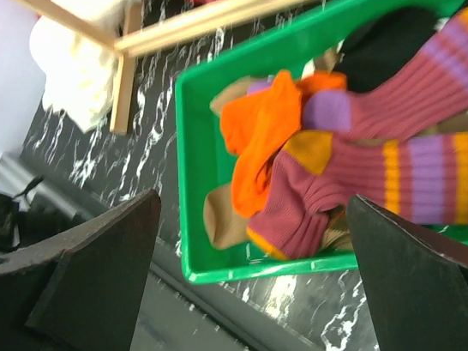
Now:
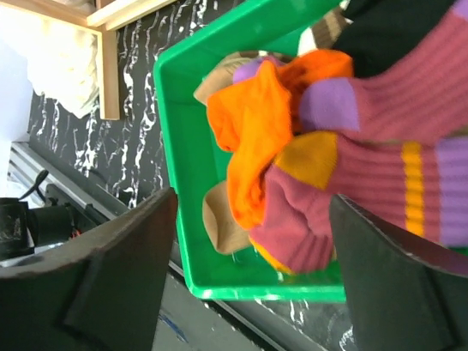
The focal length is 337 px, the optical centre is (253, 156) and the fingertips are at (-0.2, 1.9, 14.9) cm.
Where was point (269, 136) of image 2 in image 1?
[280, 127]
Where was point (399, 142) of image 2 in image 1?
[380, 140]
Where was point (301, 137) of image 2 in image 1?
[305, 132]
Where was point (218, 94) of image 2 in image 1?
[233, 103]
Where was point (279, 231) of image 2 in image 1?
[276, 218]
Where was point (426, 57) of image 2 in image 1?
[403, 79]
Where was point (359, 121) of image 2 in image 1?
[351, 123]
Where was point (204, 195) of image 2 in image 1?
[206, 194]
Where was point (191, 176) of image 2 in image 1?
[197, 176]
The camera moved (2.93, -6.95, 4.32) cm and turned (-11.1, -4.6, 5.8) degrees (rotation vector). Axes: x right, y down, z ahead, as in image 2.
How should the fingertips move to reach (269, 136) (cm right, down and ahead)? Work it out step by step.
In image 1: (280, 127)
Lens distortion: small
With the camera's turn undone = (280, 127) rotated by (11.1, 4.6, -5.8) degrees = (302, 55)
Disparity in y = 55 - 136 = -81 px
Pixels from centre = 55 - 156 = -101 px
Depth = (focal length × move down - pixels from centre × move ahead) / disparity = (337 × (-6.95) - (-101) × 4.32) / (-81) = (-2342.15 - (-436.32)) / (-81) = -1905.83 / (-81) = 23.5 cm
Right of the camera = (x - centre x) × depth / focal length = (269 - 253) × 23.5 / 337 = 1.1 cm
Down from the camera = (y - centre y) × depth / focal length = (136 - 156) × 23.5 / 337 = -1.4 cm
From the fingertips = (right, down, depth) - fingertips = (1.1, -1.4, 23.5) - (-0.2, 1.9, 14.9) = (1.3, -3.3, 8.6) cm
If I closed now, would that point be between the fingertips? no
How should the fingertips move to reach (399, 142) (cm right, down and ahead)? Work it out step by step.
In image 1: (380, 140)
Lens distortion: small
With the camera's turn undone = (380, 140) rotated by (11.1, 4.6, -5.8) degrees = (411, 56)
Disparity in y = 56 - 142 = -86 px
Pixels from centre = 56 - 156 = -100 px
Depth = (focal length × move down - pixels from centre × move ahead) / disparity = (337 × (-6.95) - (-100) × 4.32) / (-86) = (-2342.15 - (-432)) / (-86) = -1910.15 / (-86) = 22.2 cm
Right of the camera = (x - centre x) × depth / focal length = (399 - 253) × 22.2 / 337 = 9.6 cm
Down from the camera = (y - centre y) × depth / focal length = (142 - 156) × 22.2 / 337 = -0.9 cm
From the fingertips = (right, down, depth) - fingertips = (9.6, -0.9, 22.2) - (-0.2, 1.9, 14.9) = (9.8, -2.8, 7.3) cm
If I closed now, would that point be between the fingertips? no
